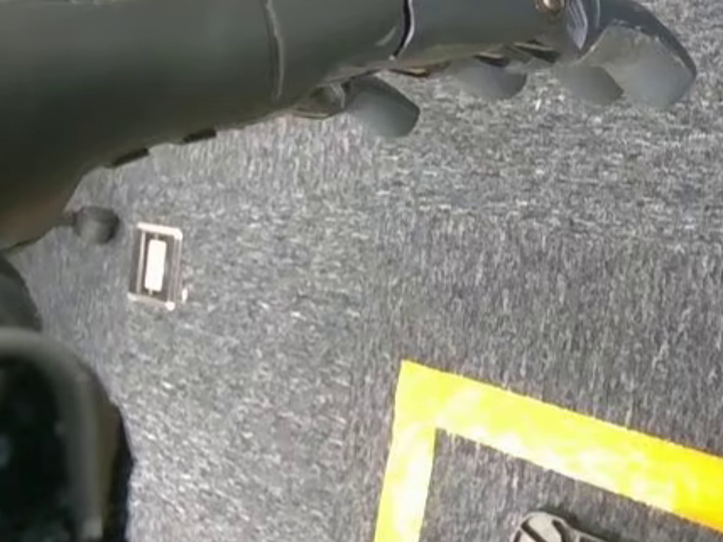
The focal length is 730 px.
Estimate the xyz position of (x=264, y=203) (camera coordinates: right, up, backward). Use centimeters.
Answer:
(-11.0, 8.1, -90.1)

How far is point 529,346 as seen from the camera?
2.156ft

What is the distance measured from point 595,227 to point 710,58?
0.17 meters

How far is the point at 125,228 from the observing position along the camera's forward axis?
108.4 centimetres

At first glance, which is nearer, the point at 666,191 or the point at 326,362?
the point at 666,191

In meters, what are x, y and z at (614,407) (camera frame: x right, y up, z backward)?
(0.216, -0.118, -0.600)

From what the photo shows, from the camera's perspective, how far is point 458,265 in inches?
27.99

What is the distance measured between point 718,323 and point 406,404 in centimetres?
33.2

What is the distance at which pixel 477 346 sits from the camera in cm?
69.6

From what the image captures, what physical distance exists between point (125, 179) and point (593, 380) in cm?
73.9

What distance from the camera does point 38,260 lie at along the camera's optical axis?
1.23 m

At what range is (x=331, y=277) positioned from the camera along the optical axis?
2.709 feet

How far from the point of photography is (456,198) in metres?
0.71

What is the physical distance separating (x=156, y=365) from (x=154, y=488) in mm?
164

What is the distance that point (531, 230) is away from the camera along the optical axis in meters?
0.66

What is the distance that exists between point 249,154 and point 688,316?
567 millimetres

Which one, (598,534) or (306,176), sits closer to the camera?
(598,534)

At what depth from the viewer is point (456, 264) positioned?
0.71 meters

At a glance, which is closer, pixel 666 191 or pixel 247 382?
pixel 666 191

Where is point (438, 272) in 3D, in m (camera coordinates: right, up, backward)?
(0.079, -0.002, -0.728)

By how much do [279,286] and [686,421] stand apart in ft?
1.61
